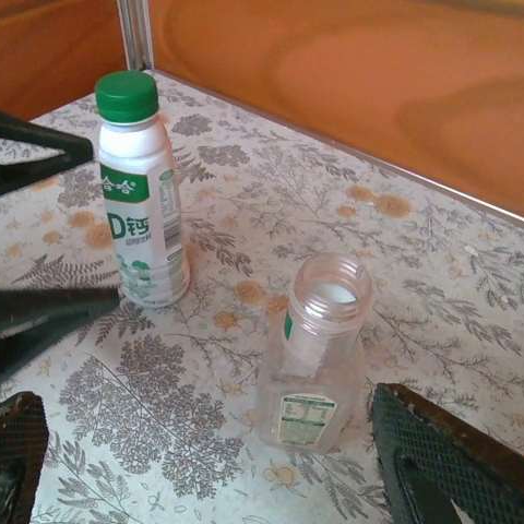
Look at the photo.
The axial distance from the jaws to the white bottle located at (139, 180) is 21.8cm.
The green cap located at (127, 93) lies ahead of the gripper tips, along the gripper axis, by 21.2cm.
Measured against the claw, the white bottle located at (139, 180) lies left.
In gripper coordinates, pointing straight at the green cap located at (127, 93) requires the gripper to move up.
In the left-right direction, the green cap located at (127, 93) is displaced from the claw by 4.8cm left.
